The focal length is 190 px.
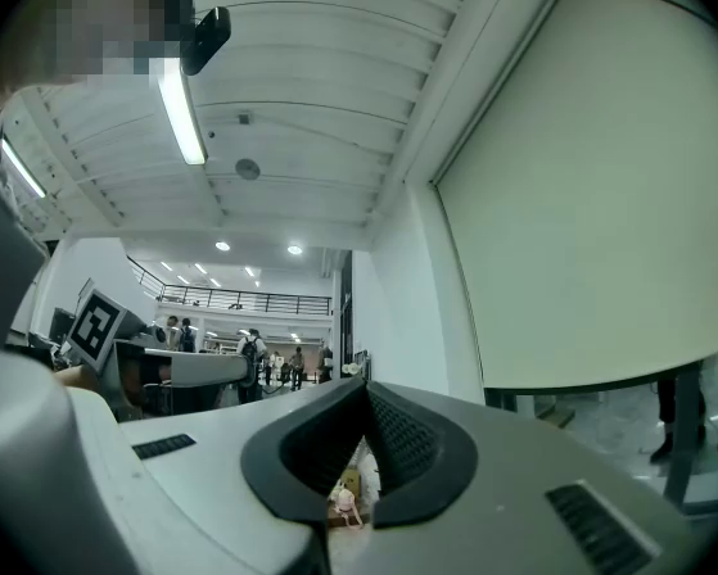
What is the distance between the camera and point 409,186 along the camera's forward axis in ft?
4.627

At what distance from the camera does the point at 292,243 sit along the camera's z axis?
7.349ft

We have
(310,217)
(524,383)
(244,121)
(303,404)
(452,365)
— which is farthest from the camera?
(310,217)

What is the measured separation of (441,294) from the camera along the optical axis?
3.369 feet

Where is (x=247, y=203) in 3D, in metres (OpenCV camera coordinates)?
(-1.242, -0.929, 1.883)

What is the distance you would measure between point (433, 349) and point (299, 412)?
3.494ft

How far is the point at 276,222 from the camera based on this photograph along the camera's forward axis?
7.072 ft

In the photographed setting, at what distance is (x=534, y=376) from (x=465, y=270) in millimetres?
687

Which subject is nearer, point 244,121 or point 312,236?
point 244,121

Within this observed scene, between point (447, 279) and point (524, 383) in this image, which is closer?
point (524, 383)

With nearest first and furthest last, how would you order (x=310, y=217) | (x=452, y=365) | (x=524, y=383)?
(x=524, y=383) < (x=452, y=365) < (x=310, y=217)

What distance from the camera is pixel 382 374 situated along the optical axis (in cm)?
174.7

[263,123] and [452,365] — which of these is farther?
[263,123]

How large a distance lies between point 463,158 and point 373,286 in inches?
61.23

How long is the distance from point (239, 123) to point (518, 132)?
1837 millimetres

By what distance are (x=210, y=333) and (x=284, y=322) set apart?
2.144 m

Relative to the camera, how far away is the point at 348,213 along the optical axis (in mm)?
2158

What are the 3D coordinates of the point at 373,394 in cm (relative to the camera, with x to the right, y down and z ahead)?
(0.7, 5.9, 9.7)

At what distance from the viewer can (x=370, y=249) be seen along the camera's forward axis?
2.374 meters

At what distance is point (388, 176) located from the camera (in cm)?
159.8

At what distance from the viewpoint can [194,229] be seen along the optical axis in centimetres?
185.0

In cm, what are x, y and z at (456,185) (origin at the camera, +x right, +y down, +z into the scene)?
(66.7, -70.3, 114.7)

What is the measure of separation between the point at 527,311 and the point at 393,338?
40.85 inches
